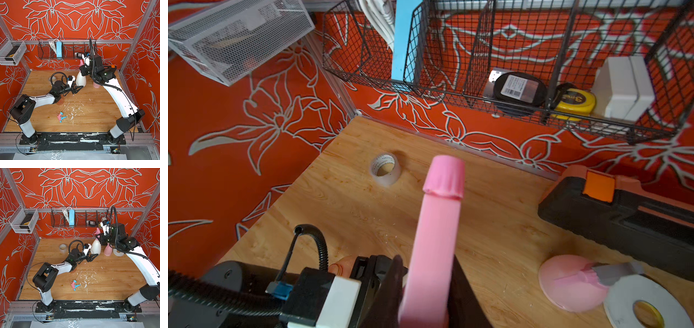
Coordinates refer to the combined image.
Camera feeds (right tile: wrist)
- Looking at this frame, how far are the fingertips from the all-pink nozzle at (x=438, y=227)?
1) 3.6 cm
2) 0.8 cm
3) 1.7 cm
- 1
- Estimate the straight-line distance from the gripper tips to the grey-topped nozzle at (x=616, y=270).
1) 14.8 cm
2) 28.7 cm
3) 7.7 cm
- 2
